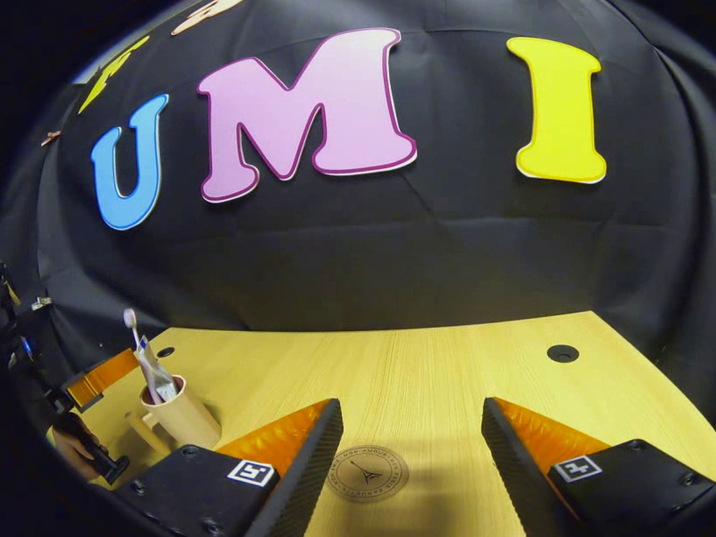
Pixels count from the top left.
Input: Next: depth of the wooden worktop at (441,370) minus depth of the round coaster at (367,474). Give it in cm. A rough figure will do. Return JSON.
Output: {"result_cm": 17}
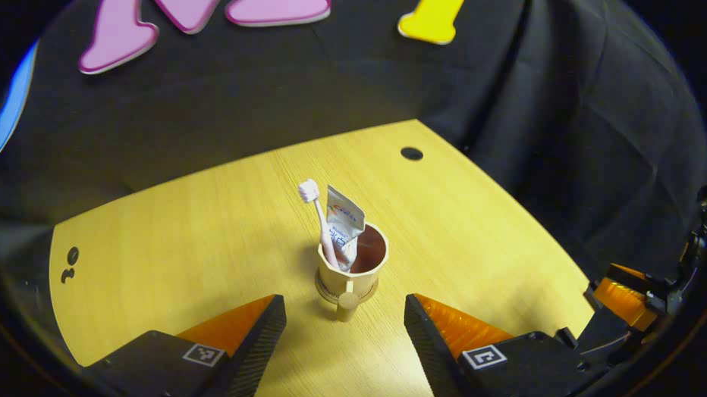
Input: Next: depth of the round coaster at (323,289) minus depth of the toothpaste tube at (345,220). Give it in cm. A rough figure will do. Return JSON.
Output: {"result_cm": 7}
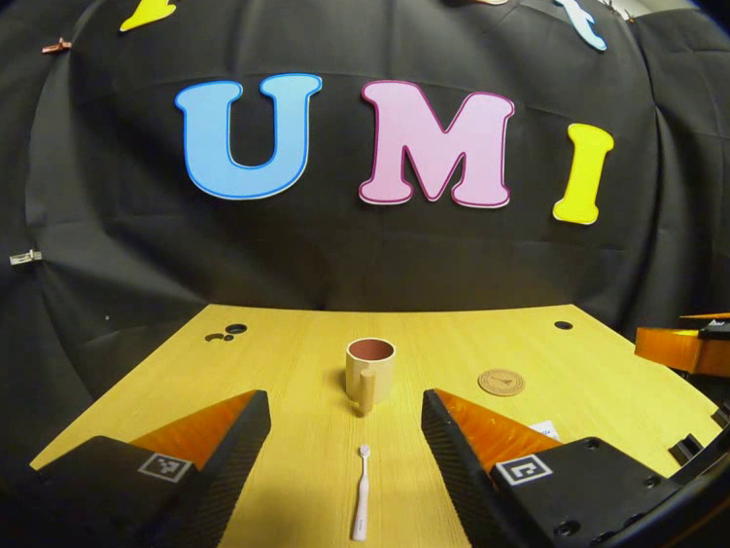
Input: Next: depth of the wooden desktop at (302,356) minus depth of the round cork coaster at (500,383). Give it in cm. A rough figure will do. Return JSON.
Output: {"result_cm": 8}
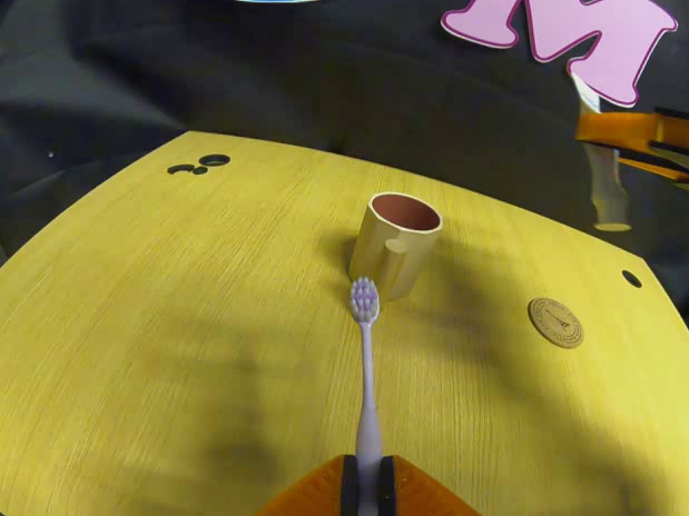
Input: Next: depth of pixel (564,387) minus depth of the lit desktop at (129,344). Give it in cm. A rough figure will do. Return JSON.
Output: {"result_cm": 5}
